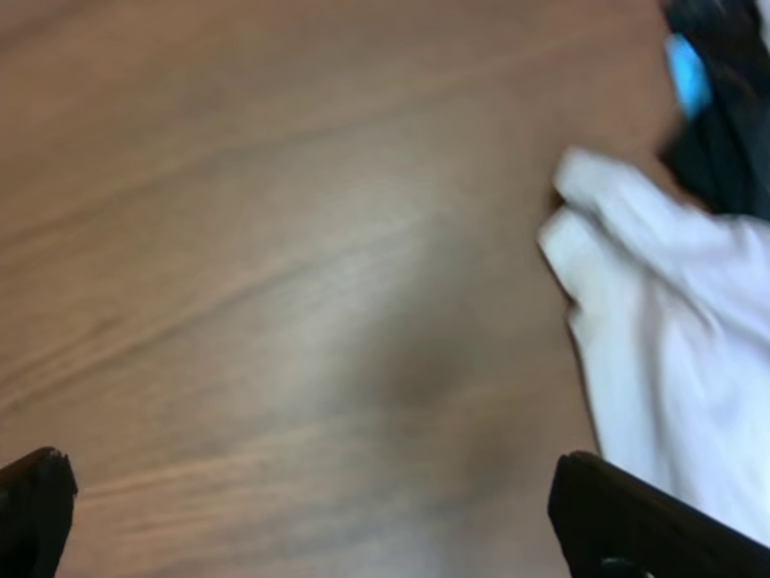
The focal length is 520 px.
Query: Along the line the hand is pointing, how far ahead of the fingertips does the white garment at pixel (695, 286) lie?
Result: 20.7 cm
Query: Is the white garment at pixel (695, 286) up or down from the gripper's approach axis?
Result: down
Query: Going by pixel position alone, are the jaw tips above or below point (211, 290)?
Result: below
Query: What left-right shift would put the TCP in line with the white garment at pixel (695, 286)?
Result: right by 22.6 cm
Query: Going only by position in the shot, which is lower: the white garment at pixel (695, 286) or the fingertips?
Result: the fingertips
